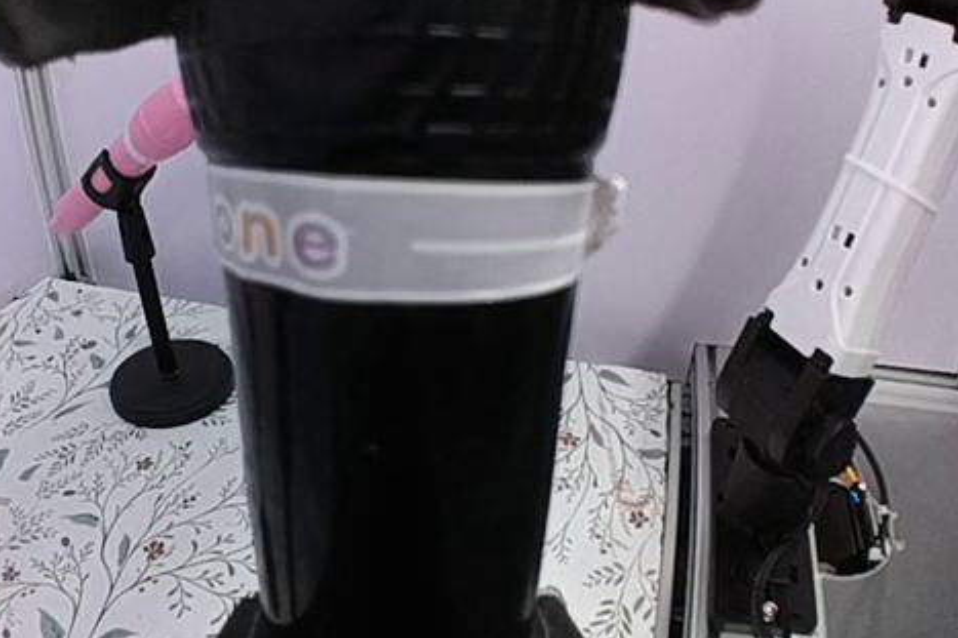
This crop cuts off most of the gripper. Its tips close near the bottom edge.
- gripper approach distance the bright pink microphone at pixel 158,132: 36.3 centimeters
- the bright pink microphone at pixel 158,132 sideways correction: left 15.4 centimeters
